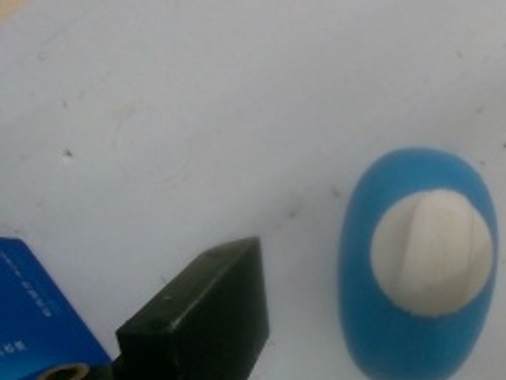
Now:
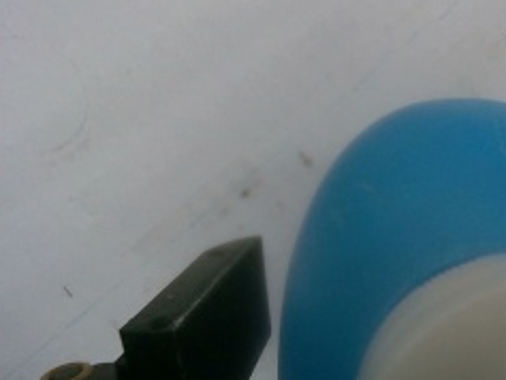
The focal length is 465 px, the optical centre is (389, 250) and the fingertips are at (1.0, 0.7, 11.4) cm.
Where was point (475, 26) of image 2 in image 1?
[454, 106]
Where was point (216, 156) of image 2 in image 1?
[274, 188]
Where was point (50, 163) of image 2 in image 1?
[161, 189]
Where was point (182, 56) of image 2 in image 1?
[256, 120]
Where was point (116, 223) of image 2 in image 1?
[202, 232]
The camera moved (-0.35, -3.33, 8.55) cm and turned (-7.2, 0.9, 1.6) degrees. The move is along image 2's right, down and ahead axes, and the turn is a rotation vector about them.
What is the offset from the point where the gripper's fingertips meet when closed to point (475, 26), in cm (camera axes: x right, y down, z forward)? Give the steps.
In image 1: (454, 106)
Lens distortion: small
Without the rotation = (454, 106) rotated by (7.2, -0.9, -1.6) degrees = (444, 38)
Disparity in x = 444 − 475 = -31 px
Pixels from centre = 444 − 389 = 55 px
Depth = (focal length × move right − pixels from centre × move ahead) ÷ disparity = (465 × (-0.35) − 55 × 8.55) ÷ (-31) = (-162.75 − 470.25) ÷ (-31) = -633 ÷ (-31) = 20.4 cm
Right of the camera = (x − centre x) × depth ÷ focal length = (475 − 389) × 20.4 ÷ 465 = 3.8 cm
Down from the camera = (y − centre y) × depth ÷ focal length = (26 − 250) × 20.4 ÷ 465 = -9.8 cm
From the fingertips = (right, down, depth) − fingertips = (3.8, -9.8, 20.4) − (1.0, 0.7, 11.4) = (2.8, -10.5, 9.0) cm
Would the fingertips close on that exact spot? no
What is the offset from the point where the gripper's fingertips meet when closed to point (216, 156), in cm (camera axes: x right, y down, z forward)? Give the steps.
In image 1: (274, 188)
Lens distortion: small
Without the rotation = (274, 188) rotated by (7.2, -0.9, -1.6) degrees = (261, 130)
Disparity in x = 261 − 216 = 45 px
Pixels from centre = 261 − 389 = -128 px
Depth = (focal length × move right − pixels from centre × move ahead) ÷ disparity = (465 × (-0.35) − (-128) × 8.55) ÷ 45 = (-162.75 − (-1094.4)) ÷ 45 = 931.65 ÷ 45 = 20.7 cm
Right of the camera = (x − centre x) × depth ÷ focal length = (216 − 389) × 20.7 ÷ 465 = -7.7 cm
Down from the camera = (y − centre y) × depth ÷ focal length = (156 − 250) × 20.7 ÷ 465 = -4.2 cm
From the fingertips = (right, down, depth) − fingertips = (-7.7, -4.2, 20.7) − (1.0, 0.7, 11.4) = (-8.7, -4.9, 9.3) cm
Would the fingertips close on that exact spot? no
